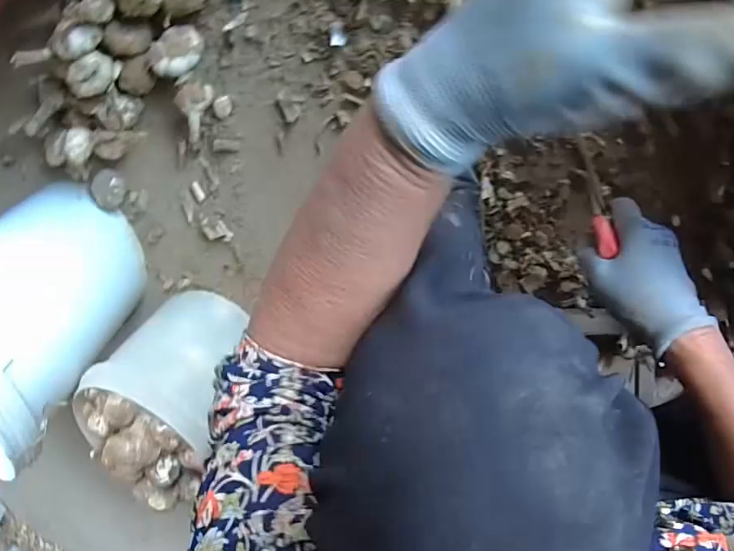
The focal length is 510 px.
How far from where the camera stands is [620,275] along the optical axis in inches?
13.18

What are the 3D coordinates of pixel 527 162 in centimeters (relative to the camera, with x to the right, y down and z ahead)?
(16.5, -12.5, 50.8)

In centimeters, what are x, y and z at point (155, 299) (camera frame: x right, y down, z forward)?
(-33.4, 2.6, 75.2)

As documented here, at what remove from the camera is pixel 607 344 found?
1.928 ft

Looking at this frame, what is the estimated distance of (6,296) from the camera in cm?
51.1

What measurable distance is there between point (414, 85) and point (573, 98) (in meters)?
0.056

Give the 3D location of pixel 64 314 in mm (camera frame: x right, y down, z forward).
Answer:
(-393, 32, 570)

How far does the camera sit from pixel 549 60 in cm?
13.9

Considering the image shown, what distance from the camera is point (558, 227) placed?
534mm

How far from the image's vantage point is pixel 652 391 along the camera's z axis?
1.707 ft

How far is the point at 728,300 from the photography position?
47.1 cm

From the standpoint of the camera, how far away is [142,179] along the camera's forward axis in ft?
2.169

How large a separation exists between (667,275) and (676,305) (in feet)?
0.077

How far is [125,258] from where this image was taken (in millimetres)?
705

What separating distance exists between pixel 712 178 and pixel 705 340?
0.235 metres
